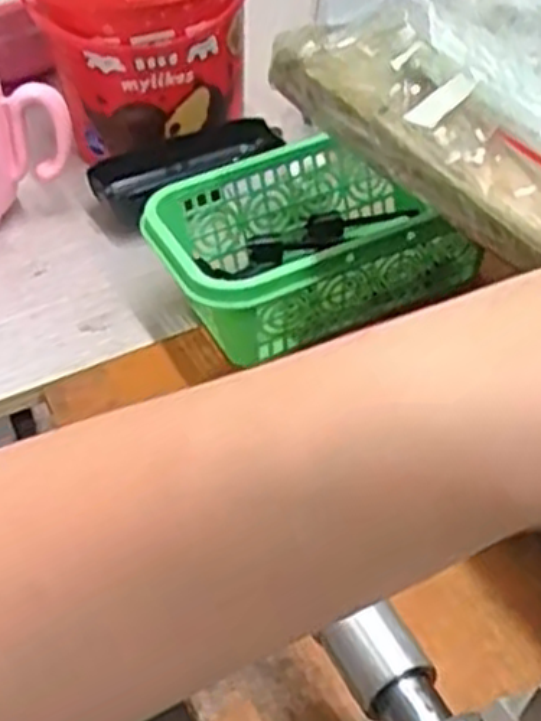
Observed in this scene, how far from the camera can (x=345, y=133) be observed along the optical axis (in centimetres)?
35.9

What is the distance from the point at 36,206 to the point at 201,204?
14.1 cm

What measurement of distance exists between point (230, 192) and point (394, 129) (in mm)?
154

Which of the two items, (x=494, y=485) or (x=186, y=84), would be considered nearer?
(x=494, y=485)

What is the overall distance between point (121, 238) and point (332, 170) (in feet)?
0.420

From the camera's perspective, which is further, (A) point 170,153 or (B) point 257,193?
(A) point 170,153

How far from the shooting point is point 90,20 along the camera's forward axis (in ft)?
1.667

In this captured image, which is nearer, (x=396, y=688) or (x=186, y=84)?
(x=396, y=688)

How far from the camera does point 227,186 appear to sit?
0.472 m

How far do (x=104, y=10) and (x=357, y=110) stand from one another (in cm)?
21.1

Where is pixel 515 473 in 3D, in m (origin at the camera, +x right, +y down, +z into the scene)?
(0.034, 0.015, 0.139)

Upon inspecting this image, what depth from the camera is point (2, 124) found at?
0.502m

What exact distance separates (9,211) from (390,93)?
285mm

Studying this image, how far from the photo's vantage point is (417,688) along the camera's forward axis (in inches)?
10.13

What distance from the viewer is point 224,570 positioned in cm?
16.8

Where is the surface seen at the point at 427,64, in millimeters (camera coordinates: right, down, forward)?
(55, -104, 344)

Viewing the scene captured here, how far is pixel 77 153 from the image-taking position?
60.8 centimetres

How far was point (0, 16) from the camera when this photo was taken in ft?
2.039

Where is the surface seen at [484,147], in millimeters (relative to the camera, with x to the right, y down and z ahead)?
(68, -68, 313)

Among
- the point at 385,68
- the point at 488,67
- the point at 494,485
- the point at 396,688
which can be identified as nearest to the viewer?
the point at 494,485

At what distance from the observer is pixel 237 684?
33.5cm

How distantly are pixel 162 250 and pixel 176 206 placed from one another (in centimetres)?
2.4

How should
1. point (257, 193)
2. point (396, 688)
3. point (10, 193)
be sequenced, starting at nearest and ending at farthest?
1. point (396, 688)
2. point (257, 193)
3. point (10, 193)
